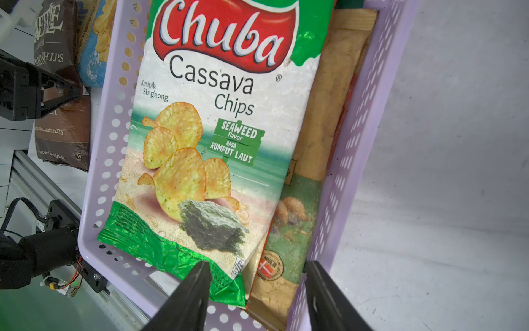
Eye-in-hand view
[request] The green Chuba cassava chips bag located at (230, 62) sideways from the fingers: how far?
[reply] Left 2.4 cm.
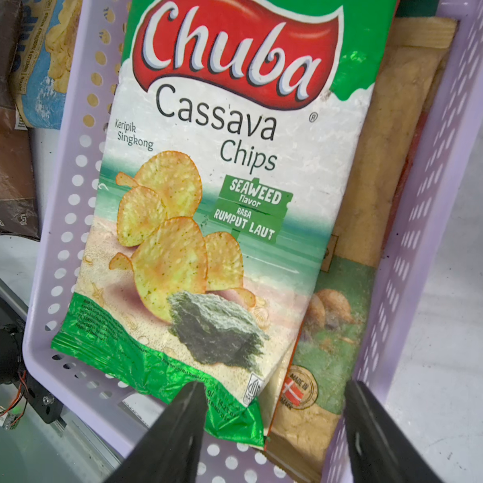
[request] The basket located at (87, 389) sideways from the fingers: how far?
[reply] Left 14.1 cm.
